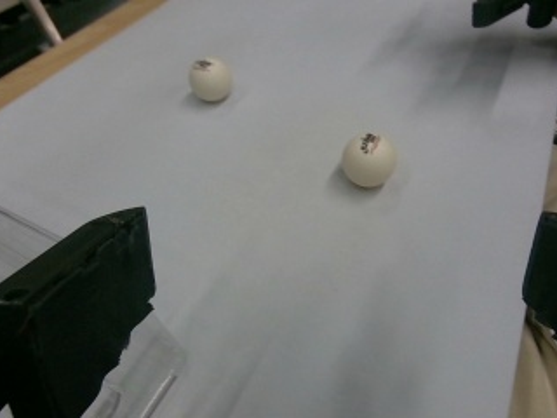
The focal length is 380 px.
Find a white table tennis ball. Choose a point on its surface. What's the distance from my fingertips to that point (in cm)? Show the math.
Where the fingertips would meet: at (335, 234), depth: about 11.4 cm
White table tennis ball: at (371, 157), depth: about 26.5 cm
Ahead = object depth - fingertip depth = 26.5 - 11.4 = 15.1 cm
Right of the fingertips: about 3.8 cm
Down from the fingertips: about -4.4 cm
Distance = sqrt(ahead^2 + right^2 + down^2) = sqrt(15.1^2 + 3.8^2 + (-4.4)^2) = 16.2 cm
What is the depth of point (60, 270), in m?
0.06
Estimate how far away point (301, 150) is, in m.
0.32
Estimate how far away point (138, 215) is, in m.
0.09
